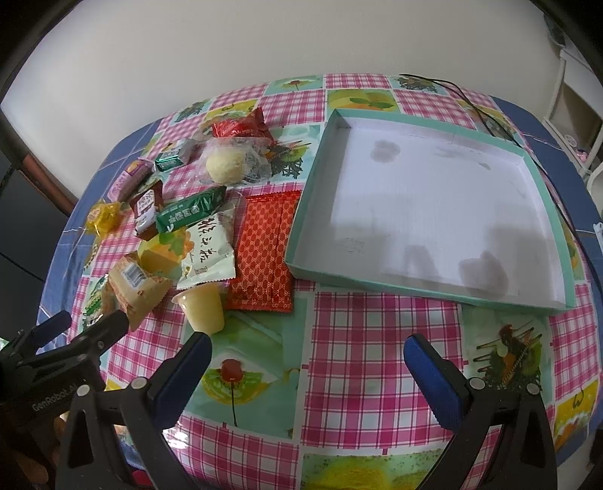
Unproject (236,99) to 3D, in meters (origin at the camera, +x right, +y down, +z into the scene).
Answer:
(-0.144, -0.345, 0.375)

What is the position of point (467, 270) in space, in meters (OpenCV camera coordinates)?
(0.144, 0.004, 0.172)

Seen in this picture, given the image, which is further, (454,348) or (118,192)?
(118,192)

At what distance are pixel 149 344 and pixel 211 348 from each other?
151 mm

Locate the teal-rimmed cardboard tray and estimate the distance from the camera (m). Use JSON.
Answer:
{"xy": [302, 222], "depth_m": 0.202}

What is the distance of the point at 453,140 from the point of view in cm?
23.4

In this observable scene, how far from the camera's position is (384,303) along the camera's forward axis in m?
0.177

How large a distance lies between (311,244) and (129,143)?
66.7cm

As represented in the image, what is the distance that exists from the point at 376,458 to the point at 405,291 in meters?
0.127

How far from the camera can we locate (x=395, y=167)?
23.1 centimetres

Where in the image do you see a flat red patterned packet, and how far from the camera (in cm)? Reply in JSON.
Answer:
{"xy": [264, 253], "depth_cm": 20.2}

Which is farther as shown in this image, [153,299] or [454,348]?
[153,299]

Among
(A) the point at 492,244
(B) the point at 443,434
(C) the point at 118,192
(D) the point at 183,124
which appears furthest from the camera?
(D) the point at 183,124

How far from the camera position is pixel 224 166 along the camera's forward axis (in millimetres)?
233

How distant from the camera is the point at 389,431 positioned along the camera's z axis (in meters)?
0.127

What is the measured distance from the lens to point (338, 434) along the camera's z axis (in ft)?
0.433

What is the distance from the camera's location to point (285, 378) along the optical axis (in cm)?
16.1

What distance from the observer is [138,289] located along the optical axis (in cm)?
18.1

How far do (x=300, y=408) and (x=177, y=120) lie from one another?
59.3cm
